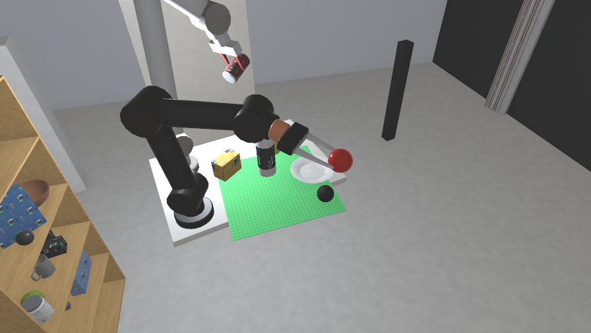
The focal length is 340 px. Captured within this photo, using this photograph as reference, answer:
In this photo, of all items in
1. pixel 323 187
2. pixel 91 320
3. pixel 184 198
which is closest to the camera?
pixel 184 198

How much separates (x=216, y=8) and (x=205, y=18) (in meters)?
0.05

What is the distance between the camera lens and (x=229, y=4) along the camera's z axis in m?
2.45

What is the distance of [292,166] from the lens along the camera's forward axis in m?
1.46

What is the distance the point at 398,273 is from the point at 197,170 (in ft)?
4.70

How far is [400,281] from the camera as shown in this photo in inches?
82.37

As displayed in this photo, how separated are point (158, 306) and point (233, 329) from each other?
48.8 centimetres

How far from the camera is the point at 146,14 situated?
1059 millimetres

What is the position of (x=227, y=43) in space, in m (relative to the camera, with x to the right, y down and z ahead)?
(-0.261, -0.469, 1.288)

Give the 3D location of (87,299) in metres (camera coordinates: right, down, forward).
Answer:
(-1.074, 0.686, 1.736)

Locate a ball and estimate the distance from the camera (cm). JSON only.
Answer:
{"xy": [325, 193], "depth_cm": 127.0}

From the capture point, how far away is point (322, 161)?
995 mm

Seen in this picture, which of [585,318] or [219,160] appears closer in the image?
[219,160]

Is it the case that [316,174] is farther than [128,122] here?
Yes

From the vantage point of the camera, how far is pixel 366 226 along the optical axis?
244.0cm

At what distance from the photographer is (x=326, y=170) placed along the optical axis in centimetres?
145.3

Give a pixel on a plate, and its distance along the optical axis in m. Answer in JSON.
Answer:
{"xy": [311, 170], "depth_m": 1.455}

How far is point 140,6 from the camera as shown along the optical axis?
1048mm

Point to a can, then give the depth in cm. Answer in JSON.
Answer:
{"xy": [235, 69], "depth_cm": 138.4}

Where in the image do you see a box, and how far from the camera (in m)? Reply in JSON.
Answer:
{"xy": [226, 164], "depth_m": 1.382}

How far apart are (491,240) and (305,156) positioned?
6.386 ft
